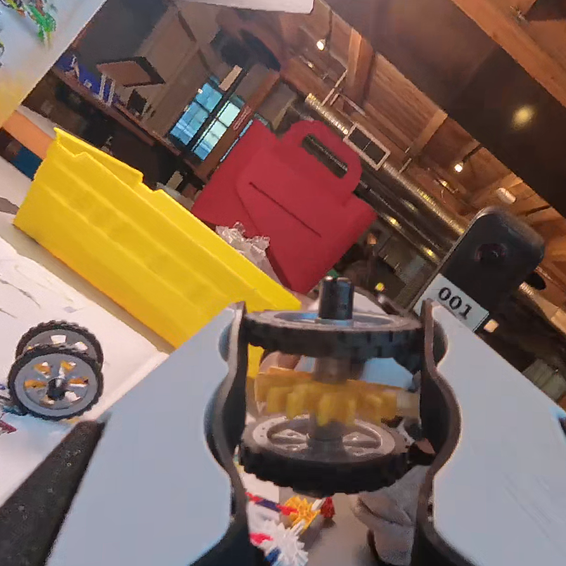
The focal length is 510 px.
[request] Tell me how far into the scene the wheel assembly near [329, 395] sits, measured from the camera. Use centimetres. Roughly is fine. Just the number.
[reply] 12
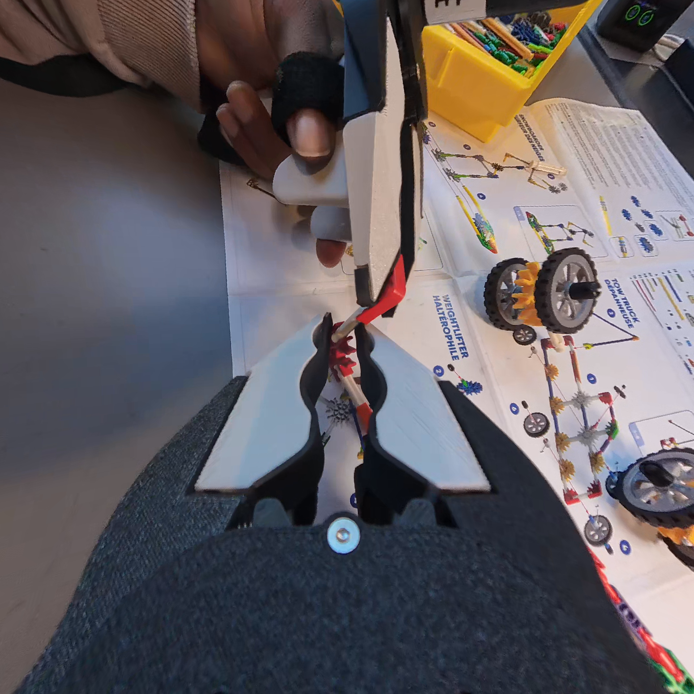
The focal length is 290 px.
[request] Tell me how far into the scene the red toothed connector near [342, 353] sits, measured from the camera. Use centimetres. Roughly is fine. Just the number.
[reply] 16
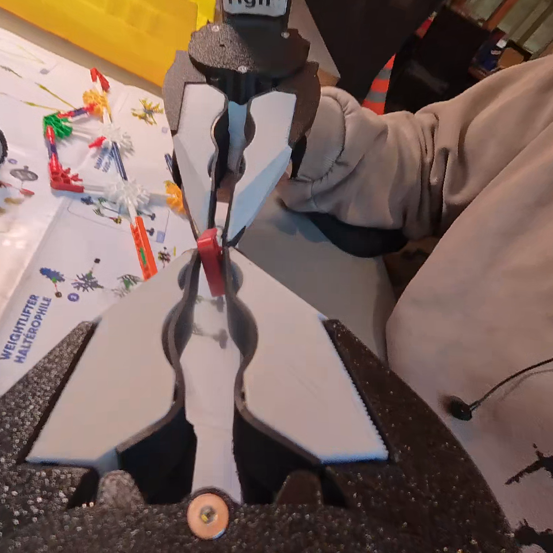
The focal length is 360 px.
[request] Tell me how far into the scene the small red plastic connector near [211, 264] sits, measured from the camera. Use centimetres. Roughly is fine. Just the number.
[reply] 14
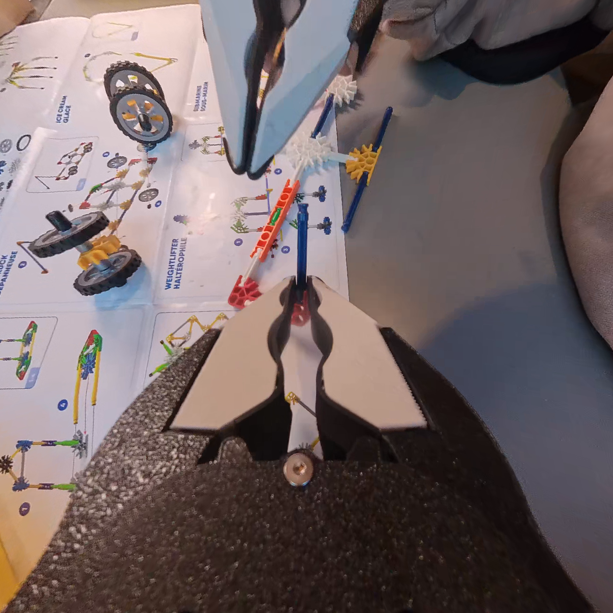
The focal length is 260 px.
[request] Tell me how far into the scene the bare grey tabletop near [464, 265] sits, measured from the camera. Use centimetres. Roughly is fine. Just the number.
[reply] 18
